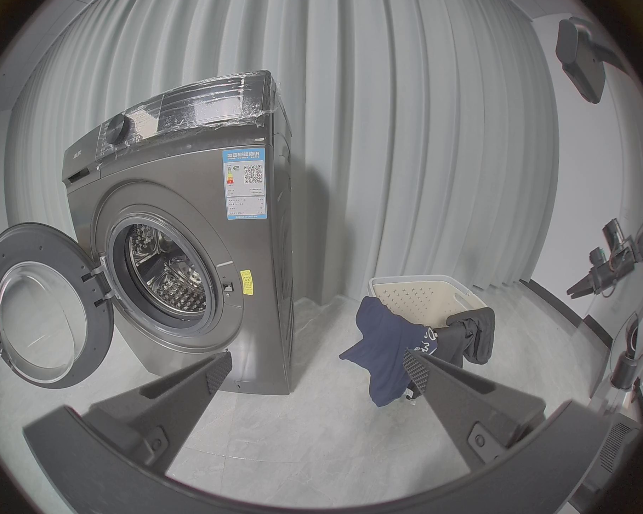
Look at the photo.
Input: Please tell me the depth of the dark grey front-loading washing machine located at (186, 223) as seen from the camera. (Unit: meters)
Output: 0.281
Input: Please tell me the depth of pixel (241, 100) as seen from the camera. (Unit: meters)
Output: 0.202
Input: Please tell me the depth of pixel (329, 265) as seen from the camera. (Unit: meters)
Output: 0.920
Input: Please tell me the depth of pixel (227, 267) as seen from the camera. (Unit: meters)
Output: 0.320
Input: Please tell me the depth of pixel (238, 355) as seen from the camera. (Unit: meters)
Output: 0.418
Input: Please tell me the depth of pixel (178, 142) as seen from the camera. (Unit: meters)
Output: 0.214
